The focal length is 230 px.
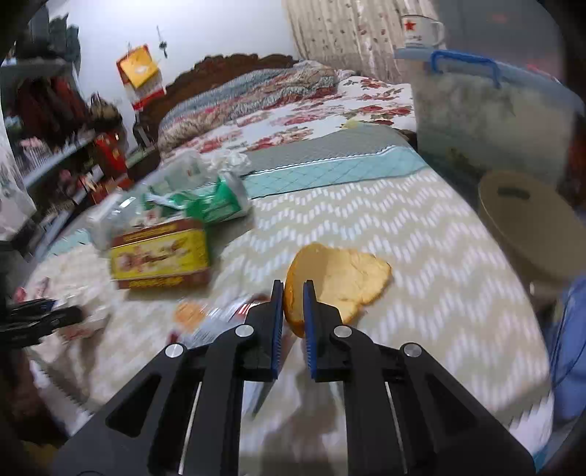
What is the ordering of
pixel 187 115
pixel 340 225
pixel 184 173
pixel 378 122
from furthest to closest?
pixel 187 115 > pixel 378 122 > pixel 184 173 > pixel 340 225

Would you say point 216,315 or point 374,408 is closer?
point 374,408

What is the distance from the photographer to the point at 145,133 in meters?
1.717

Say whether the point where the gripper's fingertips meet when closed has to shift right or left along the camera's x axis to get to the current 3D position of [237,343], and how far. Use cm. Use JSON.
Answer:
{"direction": "left", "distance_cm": 2.0}

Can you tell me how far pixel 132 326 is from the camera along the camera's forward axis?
170 mm

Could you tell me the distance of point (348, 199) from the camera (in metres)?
0.249

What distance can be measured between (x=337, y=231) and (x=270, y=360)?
16.1 centimetres

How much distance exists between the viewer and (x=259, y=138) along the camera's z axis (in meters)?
0.773

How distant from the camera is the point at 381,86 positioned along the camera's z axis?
1058 millimetres

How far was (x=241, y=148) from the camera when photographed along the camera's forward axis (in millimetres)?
736

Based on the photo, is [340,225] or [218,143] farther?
[218,143]

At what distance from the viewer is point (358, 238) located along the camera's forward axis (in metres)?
0.199

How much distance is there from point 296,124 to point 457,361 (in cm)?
87.9

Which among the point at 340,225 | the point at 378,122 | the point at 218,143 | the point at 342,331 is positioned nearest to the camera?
the point at 342,331

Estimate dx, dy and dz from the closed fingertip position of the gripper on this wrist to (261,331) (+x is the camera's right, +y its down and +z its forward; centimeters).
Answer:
(-1.3, 0.0, -4.9)

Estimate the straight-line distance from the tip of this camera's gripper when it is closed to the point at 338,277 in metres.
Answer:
0.040

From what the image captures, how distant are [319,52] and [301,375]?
2.235 metres

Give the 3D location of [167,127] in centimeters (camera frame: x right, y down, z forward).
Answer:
(-92.8, -80.5, 134.6)

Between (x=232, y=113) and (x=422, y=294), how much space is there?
1.450 metres

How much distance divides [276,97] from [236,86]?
0.678m

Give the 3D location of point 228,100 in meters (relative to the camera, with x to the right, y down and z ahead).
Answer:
(-0.511, -1.084, 1.525)

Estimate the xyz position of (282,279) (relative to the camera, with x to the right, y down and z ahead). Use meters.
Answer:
(-0.008, 0.035, 0.182)

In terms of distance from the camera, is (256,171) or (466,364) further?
(256,171)

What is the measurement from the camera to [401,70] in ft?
3.147

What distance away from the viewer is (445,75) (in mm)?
281

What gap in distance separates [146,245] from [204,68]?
227.4cm

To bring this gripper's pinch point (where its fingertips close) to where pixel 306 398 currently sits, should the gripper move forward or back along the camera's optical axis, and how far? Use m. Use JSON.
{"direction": "back", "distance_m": 0.019}
